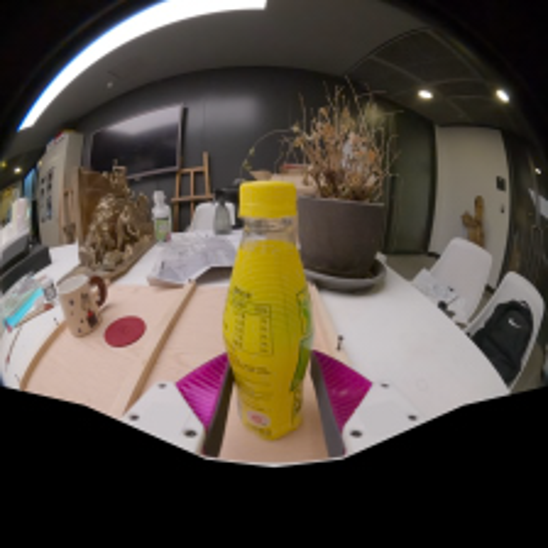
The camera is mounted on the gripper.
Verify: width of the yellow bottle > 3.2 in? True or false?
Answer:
false
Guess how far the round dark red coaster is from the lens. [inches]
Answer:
11.9 in
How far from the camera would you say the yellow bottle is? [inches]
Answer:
4.4 in
